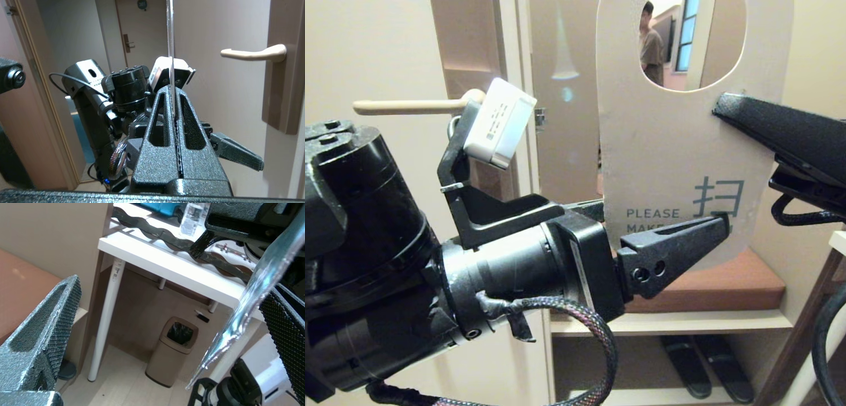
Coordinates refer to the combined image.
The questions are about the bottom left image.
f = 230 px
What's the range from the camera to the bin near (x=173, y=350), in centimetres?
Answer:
It's roughly 104.9 cm from the lens.
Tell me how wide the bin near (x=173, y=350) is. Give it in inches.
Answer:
I'd estimate 5.8 in.
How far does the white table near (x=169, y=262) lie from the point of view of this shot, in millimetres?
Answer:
That's 676 mm.
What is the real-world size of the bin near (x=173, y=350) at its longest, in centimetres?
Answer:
Probably 35.0 cm.
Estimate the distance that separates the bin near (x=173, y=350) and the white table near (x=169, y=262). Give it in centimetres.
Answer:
Around 51.9 cm.
